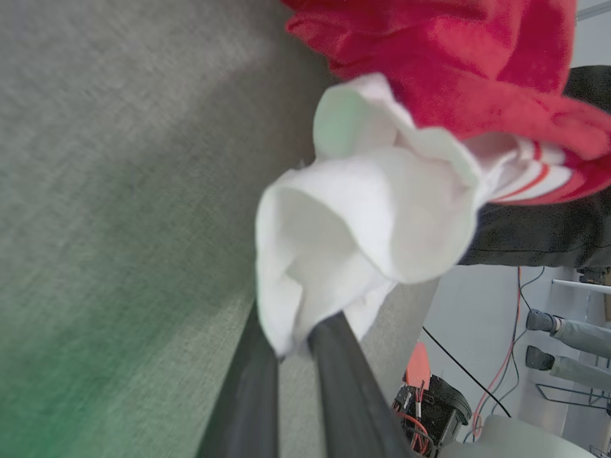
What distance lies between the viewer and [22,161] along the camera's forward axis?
0.072 meters

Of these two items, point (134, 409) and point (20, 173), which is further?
point (134, 409)

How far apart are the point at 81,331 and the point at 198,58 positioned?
87 millimetres

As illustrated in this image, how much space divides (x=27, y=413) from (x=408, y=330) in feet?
0.682

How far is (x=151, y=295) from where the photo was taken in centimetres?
9.5

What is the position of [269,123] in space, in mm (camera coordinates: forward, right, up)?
(116, -13, 39)

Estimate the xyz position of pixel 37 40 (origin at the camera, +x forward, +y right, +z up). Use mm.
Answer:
(71, -66, 46)

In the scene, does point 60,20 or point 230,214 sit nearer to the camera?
point 60,20

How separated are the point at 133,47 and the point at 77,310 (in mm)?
74

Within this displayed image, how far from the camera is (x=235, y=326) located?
116 millimetres

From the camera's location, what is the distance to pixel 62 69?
0.246 ft

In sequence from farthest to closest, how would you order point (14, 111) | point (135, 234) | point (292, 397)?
point (292, 397) > point (135, 234) > point (14, 111)

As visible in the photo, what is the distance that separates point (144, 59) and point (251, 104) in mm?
36

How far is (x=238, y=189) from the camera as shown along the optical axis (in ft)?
0.363

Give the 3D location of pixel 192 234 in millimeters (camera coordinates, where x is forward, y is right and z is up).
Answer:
(101, -37, -2)

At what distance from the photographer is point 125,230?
88mm

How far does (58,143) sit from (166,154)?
27mm

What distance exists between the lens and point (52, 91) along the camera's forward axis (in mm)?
74

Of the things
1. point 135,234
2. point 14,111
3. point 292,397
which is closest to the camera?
point 14,111

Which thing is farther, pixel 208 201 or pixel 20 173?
pixel 208 201

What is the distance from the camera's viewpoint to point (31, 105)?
7.2cm

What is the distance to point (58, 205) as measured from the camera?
0.255ft
